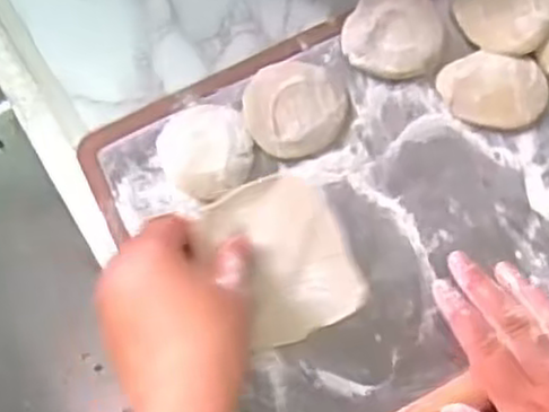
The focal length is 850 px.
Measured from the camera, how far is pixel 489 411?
18.77 inches

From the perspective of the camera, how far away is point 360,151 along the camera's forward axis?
539mm

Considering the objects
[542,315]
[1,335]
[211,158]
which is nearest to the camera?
[542,315]

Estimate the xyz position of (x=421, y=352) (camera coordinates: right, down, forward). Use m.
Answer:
(0.090, 0.089, 0.514)

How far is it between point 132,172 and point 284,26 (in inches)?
5.60

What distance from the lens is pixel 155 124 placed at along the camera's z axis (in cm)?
54.7

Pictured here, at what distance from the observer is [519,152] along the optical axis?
53.2cm

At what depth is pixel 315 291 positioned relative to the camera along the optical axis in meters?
0.523

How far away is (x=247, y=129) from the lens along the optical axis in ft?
1.757

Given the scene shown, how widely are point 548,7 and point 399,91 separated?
0.109 meters

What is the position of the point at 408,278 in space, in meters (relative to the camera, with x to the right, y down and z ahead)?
(0.083, 0.045, 0.521)

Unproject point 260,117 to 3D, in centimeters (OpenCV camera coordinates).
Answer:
(-0.9, -5.6, 53.6)

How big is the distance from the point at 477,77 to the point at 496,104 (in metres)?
0.021

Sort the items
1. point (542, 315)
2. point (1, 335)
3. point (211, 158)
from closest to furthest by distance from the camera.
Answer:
1. point (542, 315)
2. point (211, 158)
3. point (1, 335)

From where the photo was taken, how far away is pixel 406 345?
0.515 m

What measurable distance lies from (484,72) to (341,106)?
0.093 m

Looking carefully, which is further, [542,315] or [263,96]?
[263,96]

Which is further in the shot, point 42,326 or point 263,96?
point 42,326

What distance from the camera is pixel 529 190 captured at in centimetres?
52.9

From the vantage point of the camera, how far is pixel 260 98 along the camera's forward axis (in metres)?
0.538

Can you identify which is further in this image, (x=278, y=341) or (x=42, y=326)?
(x=42, y=326)

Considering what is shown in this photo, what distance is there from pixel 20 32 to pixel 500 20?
32.0 centimetres

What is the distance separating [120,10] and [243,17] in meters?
0.085
